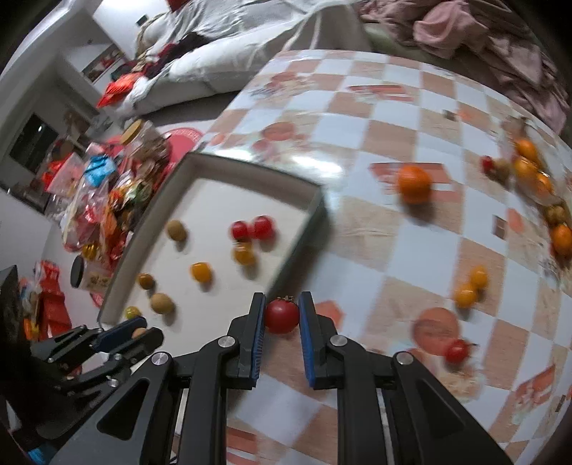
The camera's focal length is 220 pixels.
Relative to the camera, the spot at <172, 287> sits at a depth of 23.3cm.
Relative to the camera, the spot at <432, 331> sits at a depth of 14.3cm.
Relative to the camera, the spot at <344, 358> sits at a depth of 6.4cm.
Relative to the camera, the spot at <320, 253> sits at a depth of 19.9cm.
Relative to the camera, the spot at <412, 198> sits at a depth of 16.9cm.
Relative to the camera, the spot at <323, 167> sits at a depth of 23.1cm.
Along the camera's viewing axis, the spot at <235, 382> is 6.1cm out.
The actual distance between the spot at <344, 358> and the spot at <412, 198> is close to 16.3cm.
